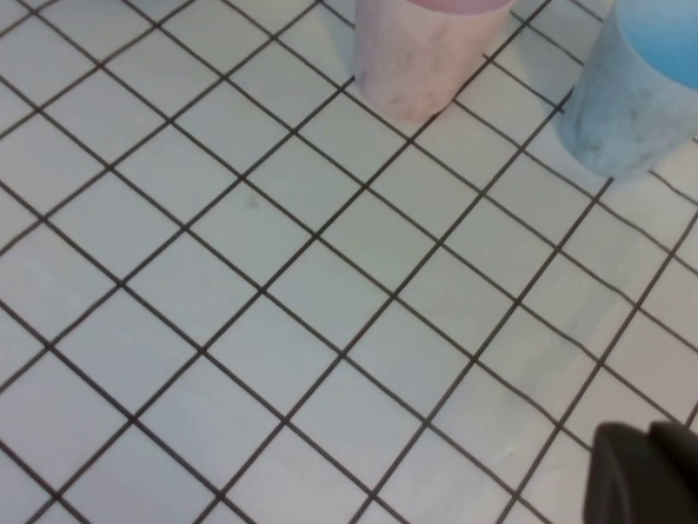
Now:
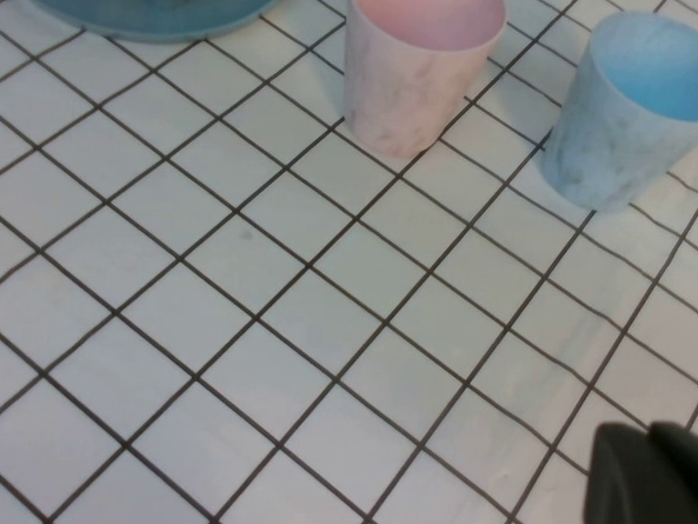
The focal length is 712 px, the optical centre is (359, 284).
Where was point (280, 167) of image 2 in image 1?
[288, 131]
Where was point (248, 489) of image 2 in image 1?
[254, 464]
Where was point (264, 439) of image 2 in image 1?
[270, 415]
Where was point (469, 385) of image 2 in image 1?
[476, 361]
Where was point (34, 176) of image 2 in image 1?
[36, 139]
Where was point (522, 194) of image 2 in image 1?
[537, 160]
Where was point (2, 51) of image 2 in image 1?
[1, 4]
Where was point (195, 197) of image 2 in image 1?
[201, 163]
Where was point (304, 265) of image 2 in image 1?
[311, 235]
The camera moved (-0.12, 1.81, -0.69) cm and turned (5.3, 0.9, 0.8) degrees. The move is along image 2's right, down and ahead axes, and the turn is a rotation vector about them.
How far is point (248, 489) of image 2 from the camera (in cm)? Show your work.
Same point in image 1: (254, 464)
Lens distortion: small
Without the rotation = (254, 464) rotated by (-5.3, -0.9, -0.8) degrees = (242, 538)
Parallax in y = 538 - 489 = 49 px
Pixels from centre = 538 - 284 = 254 px
Depth = (focal length × move down - pixels from centre × move ahead) / parallax = (712 × 1.81 - 254 × (-0.69)) / 49 = (1288.72 - (-175.26)) / 49 = 1463.98 / 49 = 29.9 cm
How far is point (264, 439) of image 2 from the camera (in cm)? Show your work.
Same point in image 1: (270, 415)
Lens distortion: small
Without the rotation = (270, 415) rotated by (-5.3, -0.9, -0.8) degrees = (259, 486)
Parallax in y = 486 - 439 = 47 px
Pixels from centre = 486 - 284 = 202 px
Depth = (focal length × move down - pixels from centre × move ahead) / parallax = (712 × 1.81 - 202 × (-0.69)) / 47 = (1288.72 - (-139.38)) / 47 = 1428.1 / 47 = 30.4 cm
